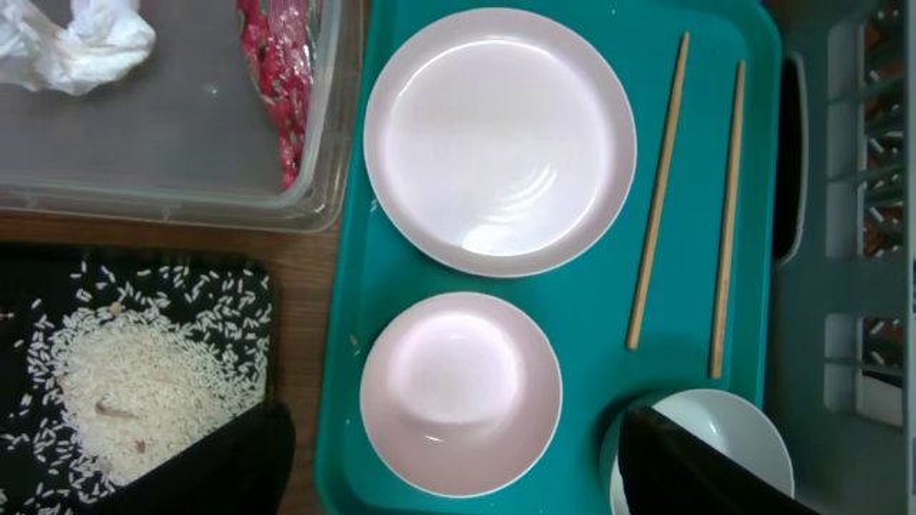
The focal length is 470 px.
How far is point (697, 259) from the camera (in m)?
0.34
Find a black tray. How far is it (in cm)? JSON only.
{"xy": [86, 279], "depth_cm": 30.2}
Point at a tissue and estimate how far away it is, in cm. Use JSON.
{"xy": [79, 42], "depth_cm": 27.6}
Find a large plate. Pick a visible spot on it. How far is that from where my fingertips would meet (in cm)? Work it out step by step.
Where the fingertips would meet: pixel (454, 423), depth ≈ 9.5 cm
Large plate: pixel (498, 139), depth ≈ 33.0 cm
Ahead = object depth − fingertip depth = 33.0 − 9.5 = 23.5 cm
Right of the fingertips ≈ 2.9 cm
Down from the fingertips ≈ -11.9 cm
Distance = √(ahead² + right² + down²) = √(23.5² + 2.9² + (-11.9)²) = 26.5 cm
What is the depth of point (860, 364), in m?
0.27
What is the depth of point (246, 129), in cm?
31.9
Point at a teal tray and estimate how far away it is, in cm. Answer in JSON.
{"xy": [358, 286], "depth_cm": 31.8}
